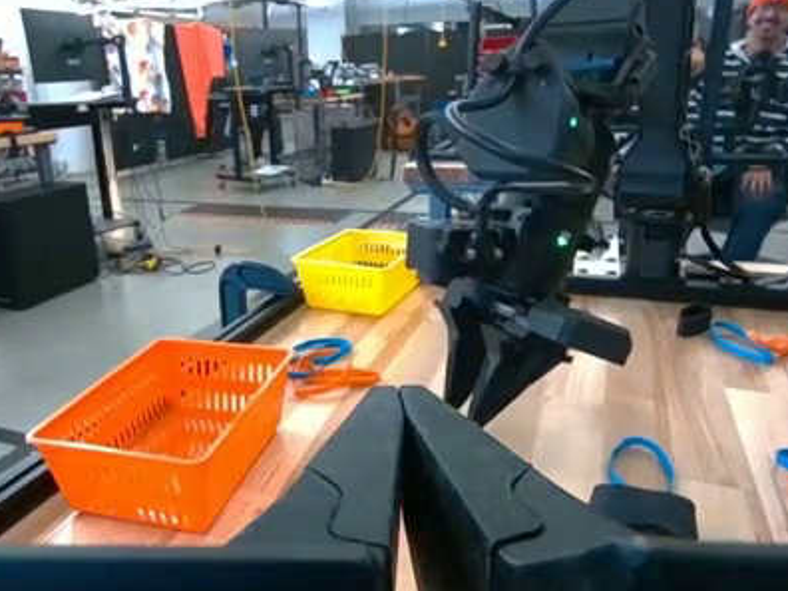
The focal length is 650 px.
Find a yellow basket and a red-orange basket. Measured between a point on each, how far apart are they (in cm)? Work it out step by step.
Yellow basket: at (355, 273), depth ≈ 66.9 cm
Red-orange basket: at (134, 460), depth ≈ 35.3 cm
Offset across the image ≈ 17.3 cm
Depth offset = 66.9 - 35.3 = 31.6 cm
Straight-line distance = √(offset across the image² + depth offset²) = √(17.3² + 31.6²) = 36.0 cm
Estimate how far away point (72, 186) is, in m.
3.564
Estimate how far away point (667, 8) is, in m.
0.558
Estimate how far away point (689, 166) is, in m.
0.621
